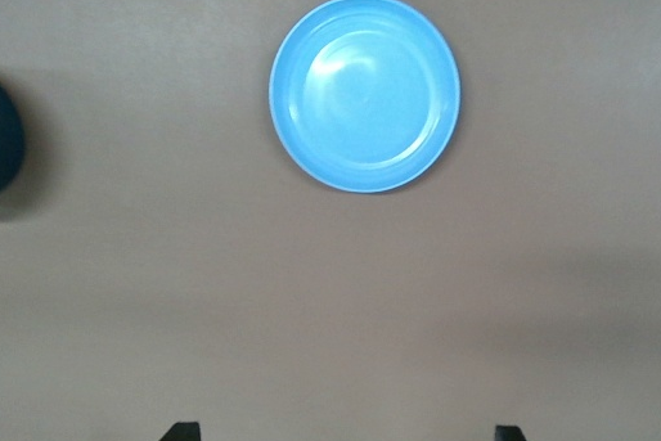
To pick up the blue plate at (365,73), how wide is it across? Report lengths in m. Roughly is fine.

0.20

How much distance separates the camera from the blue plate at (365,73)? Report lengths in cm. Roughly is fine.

53

